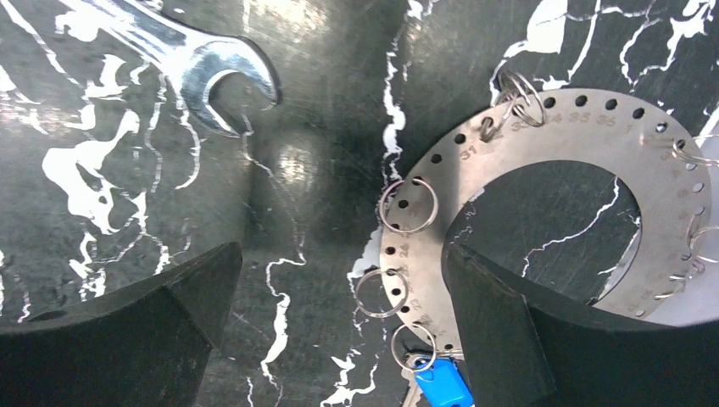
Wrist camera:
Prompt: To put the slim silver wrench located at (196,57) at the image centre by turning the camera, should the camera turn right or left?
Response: Left.

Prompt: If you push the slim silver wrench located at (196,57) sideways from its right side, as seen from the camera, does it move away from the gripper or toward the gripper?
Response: Away from the gripper.

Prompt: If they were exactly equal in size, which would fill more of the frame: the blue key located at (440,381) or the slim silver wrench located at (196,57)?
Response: The slim silver wrench.

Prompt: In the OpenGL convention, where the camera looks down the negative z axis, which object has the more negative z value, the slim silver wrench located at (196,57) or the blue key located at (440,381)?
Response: The blue key.

